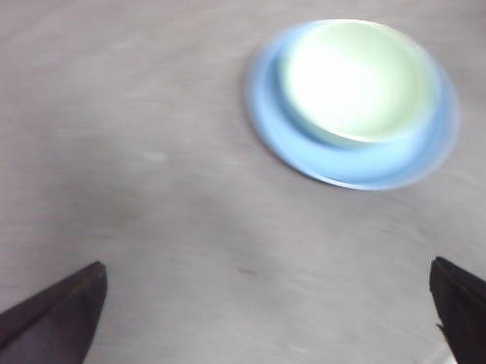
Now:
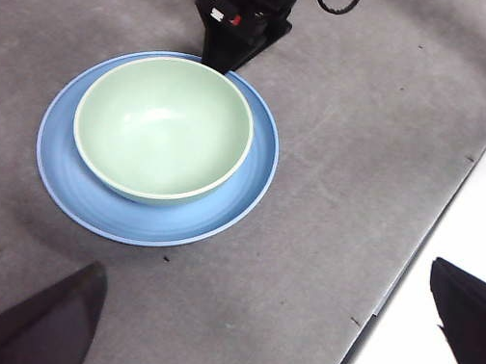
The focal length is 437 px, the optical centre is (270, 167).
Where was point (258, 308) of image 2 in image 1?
[323, 335]
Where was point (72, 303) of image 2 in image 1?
on the gripper
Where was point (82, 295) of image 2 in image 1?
on the gripper
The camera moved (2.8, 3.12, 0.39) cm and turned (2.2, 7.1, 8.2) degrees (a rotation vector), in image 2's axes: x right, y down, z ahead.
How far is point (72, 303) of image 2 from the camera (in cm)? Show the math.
In image 1: it moves with the camera, so can't triangulate
Estimated depth: about 10.3 cm
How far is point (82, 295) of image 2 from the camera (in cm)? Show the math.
In image 1: it moves with the camera, so can't triangulate
Estimated depth: about 10.7 cm
